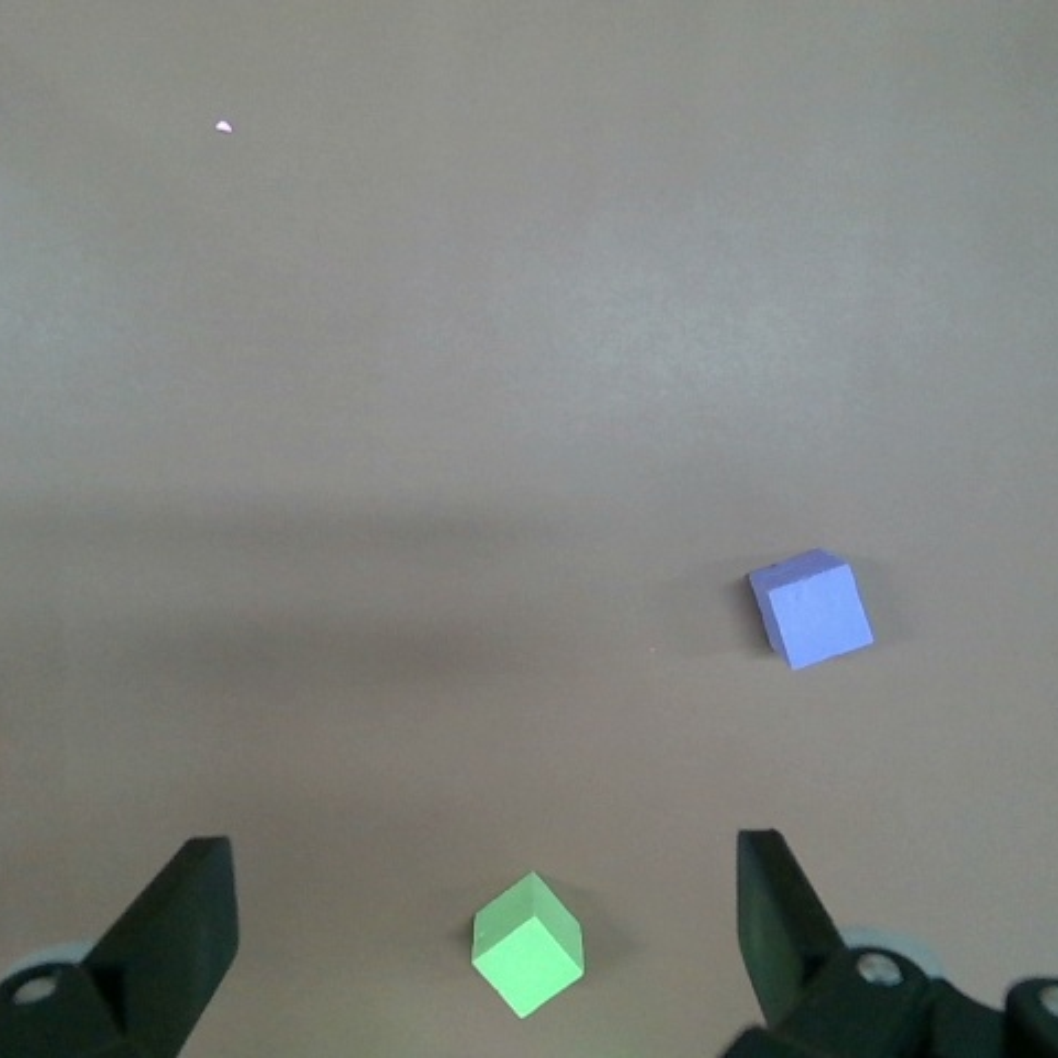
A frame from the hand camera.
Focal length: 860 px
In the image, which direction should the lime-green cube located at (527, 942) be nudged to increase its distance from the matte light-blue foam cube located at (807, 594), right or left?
Left

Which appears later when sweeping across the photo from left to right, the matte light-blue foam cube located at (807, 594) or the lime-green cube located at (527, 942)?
The matte light-blue foam cube

